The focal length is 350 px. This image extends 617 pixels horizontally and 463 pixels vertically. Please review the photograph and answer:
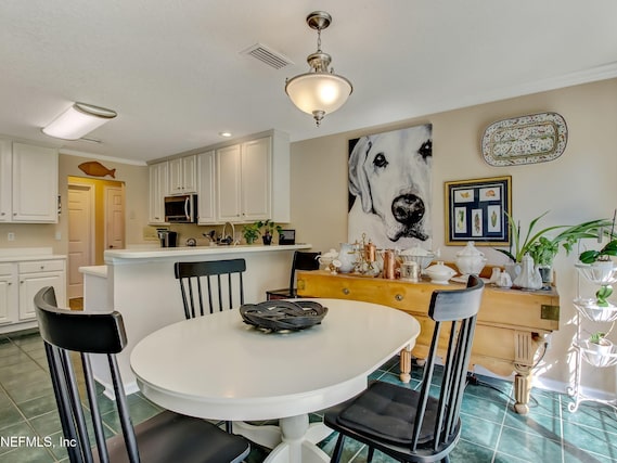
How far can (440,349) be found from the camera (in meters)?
2.51

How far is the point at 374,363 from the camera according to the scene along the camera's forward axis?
1.18m

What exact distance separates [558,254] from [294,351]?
228 centimetres

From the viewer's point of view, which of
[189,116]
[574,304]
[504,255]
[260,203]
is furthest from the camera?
[260,203]

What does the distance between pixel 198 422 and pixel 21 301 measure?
155 inches

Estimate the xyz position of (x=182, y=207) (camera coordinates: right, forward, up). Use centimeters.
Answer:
(-177, 483, 34)

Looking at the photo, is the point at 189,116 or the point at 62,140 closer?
the point at 189,116

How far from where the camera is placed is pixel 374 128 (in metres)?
3.45

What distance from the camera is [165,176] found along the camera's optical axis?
518 cm

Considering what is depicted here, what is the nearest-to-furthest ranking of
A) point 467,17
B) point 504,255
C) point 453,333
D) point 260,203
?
point 453,333 < point 467,17 < point 504,255 < point 260,203

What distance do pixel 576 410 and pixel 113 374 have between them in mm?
2761

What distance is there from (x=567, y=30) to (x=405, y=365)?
2363 millimetres

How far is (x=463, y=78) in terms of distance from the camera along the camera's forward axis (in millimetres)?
2532

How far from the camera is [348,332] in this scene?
1513 mm

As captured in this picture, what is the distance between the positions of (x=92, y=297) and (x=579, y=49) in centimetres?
383

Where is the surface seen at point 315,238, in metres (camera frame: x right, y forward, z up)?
(0.07, 3.91, -0.07)

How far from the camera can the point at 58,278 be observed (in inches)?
168

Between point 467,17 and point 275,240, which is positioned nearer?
point 467,17

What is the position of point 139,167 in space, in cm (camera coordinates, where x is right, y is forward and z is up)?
(-270, 546, 102)

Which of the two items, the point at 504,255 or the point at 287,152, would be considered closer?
the point at 504,255

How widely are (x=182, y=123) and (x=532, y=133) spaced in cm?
314

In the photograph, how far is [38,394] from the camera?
248 cm

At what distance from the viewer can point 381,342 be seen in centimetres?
139
